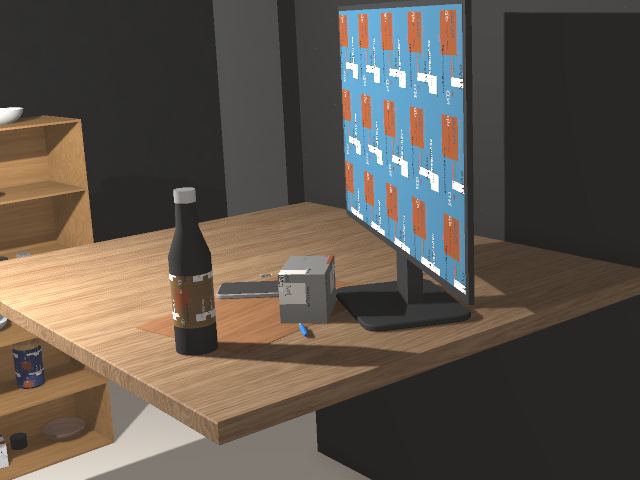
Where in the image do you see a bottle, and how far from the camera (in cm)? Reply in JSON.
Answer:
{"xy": [191, 280], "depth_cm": 131.0}

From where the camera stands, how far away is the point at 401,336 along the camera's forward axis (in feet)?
4.509

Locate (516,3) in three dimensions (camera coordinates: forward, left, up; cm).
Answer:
(177.4, -36.6, 44.0)

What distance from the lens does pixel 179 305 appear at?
132.2 cm

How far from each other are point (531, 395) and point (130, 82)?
286.4 cm

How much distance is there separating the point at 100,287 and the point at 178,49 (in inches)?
113.54

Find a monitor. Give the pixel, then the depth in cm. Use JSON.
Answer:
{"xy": [410, 155], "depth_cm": 137.1}

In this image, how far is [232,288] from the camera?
162.8 centimetres

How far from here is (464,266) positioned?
1.201 meters

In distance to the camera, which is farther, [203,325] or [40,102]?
[40,102]

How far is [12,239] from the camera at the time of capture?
8.604 ft

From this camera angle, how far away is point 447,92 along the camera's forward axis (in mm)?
1200

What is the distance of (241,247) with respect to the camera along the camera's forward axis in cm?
195.6

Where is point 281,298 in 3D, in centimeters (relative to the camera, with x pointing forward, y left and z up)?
(144.8, 5.8, -8.9)

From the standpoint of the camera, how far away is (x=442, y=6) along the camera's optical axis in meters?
1.188

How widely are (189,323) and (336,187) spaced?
3.382 feet

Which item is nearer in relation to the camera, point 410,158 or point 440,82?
point 440,82

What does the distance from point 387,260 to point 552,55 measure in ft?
1.578

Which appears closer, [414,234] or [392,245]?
[414,234]
